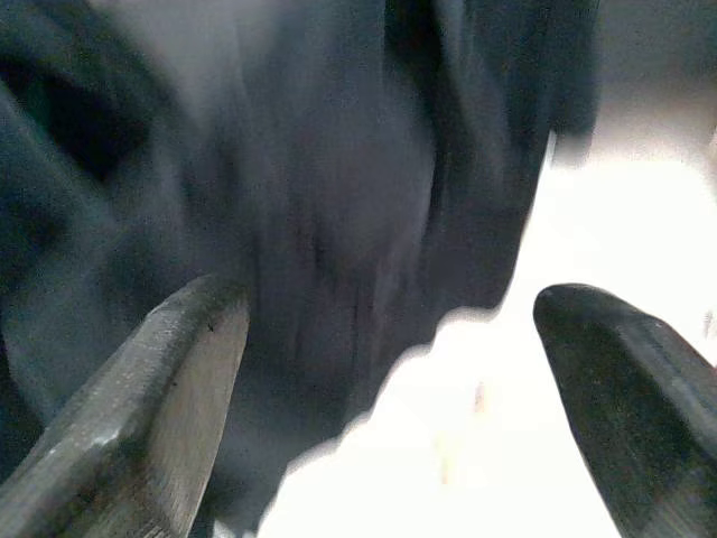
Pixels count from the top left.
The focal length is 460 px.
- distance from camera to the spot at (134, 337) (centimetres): 7
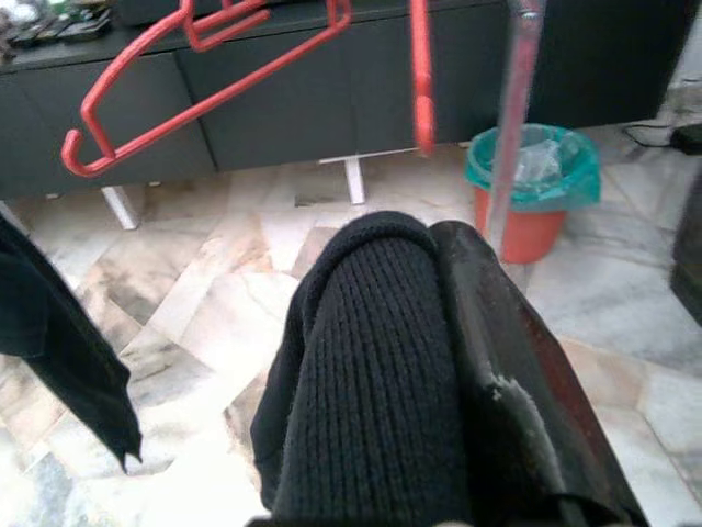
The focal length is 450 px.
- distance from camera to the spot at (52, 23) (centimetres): 113
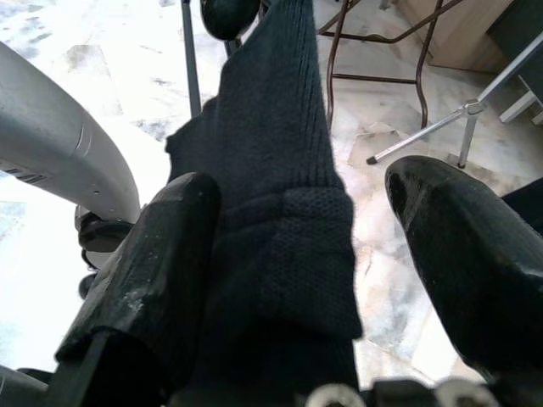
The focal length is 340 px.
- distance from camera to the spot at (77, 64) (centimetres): 105
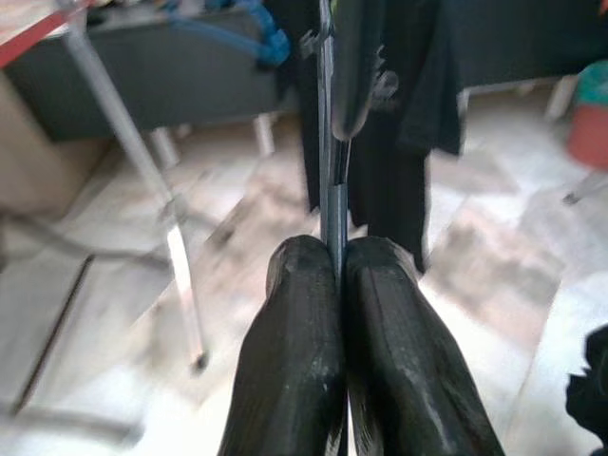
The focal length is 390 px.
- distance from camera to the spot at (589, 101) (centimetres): 110
